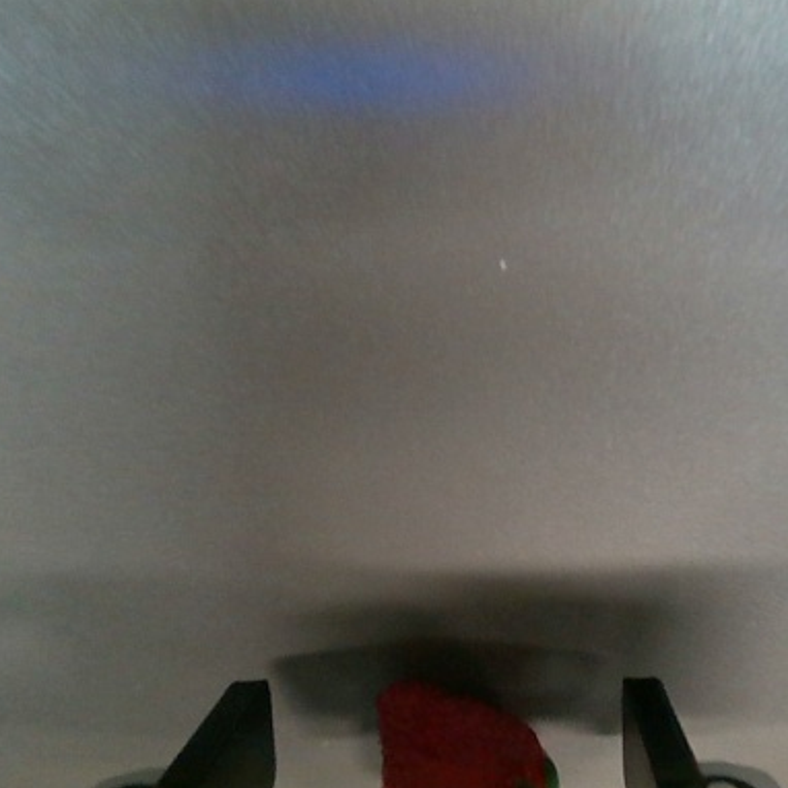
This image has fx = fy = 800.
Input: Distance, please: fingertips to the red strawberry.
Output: 25 millimetres
